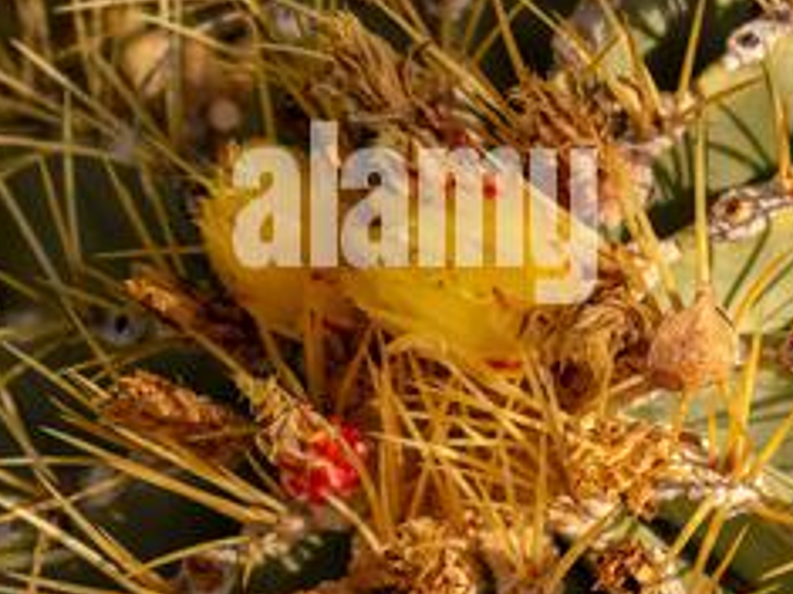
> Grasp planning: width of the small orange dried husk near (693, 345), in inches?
0.6 inches.
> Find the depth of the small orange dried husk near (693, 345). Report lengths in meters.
0.507 meters.
